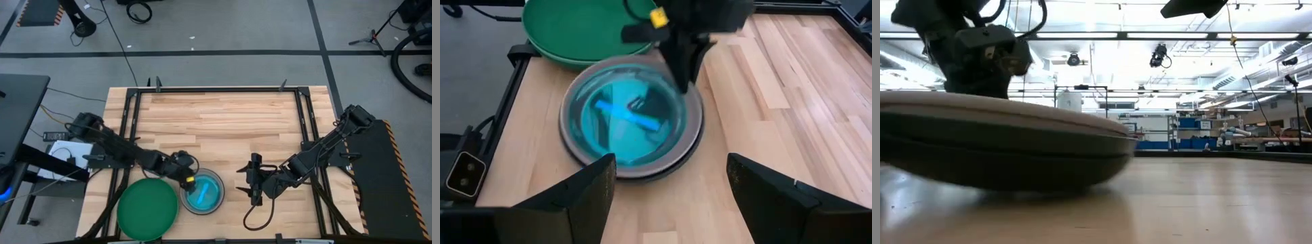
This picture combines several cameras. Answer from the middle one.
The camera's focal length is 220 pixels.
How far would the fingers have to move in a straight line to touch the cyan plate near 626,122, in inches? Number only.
7.6
